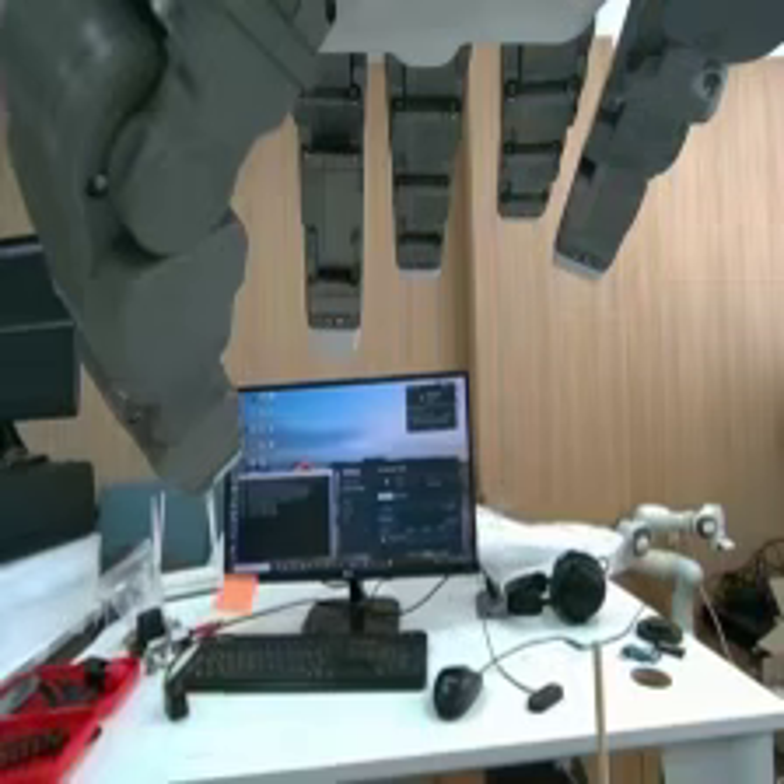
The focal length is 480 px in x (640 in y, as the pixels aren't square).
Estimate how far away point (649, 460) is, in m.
2.739
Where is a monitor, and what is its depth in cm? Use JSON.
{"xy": [344, 481], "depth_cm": 103.9}
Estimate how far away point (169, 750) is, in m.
0.667
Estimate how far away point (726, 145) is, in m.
2.840
